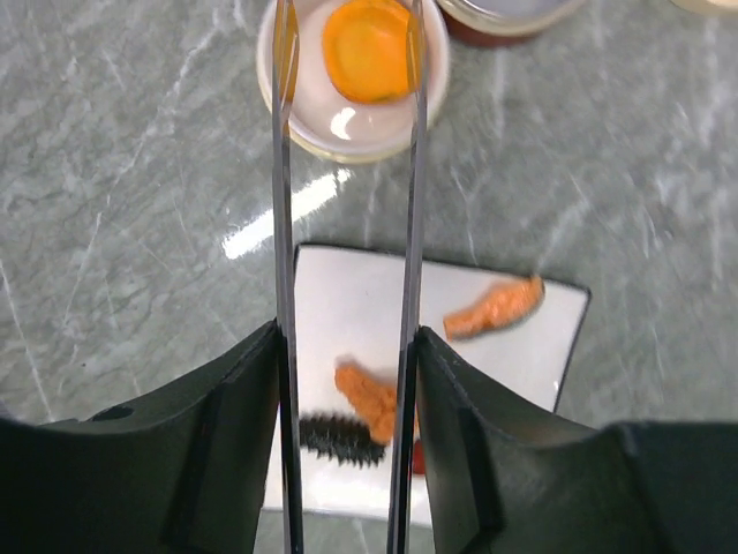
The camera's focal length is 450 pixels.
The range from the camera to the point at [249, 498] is 10.8 cm.
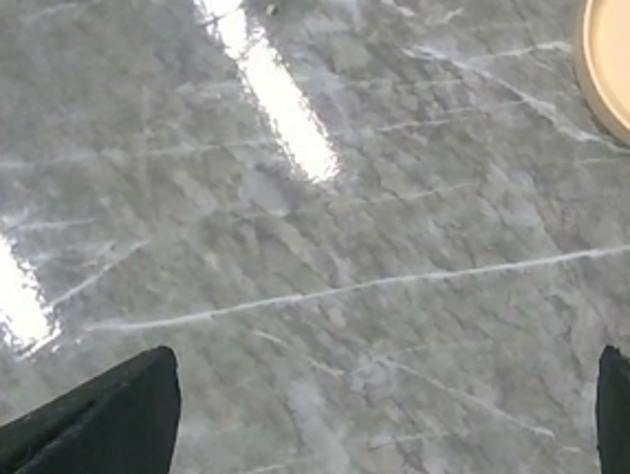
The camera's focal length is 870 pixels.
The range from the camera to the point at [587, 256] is 41.8 cm.
